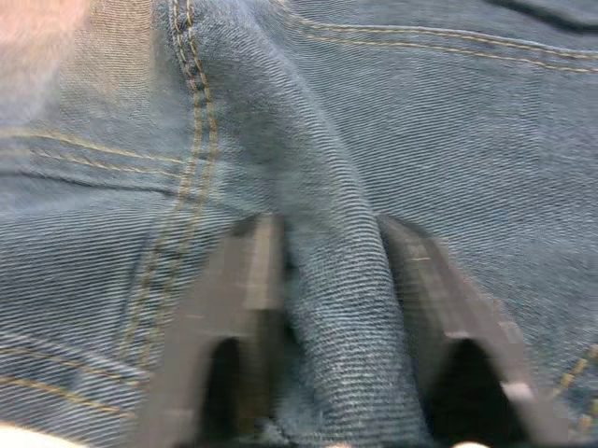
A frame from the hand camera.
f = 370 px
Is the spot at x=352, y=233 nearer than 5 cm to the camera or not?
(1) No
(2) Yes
1
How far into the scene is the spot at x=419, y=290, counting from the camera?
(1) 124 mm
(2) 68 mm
2
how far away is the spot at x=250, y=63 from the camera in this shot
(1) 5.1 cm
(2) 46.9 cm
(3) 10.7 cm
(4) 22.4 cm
3
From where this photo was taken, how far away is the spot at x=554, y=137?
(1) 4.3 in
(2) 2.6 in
1
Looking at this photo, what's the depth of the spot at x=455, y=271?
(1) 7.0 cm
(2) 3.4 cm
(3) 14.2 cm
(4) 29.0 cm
1
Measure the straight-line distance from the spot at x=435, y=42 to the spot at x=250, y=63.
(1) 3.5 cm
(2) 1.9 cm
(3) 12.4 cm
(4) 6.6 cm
4
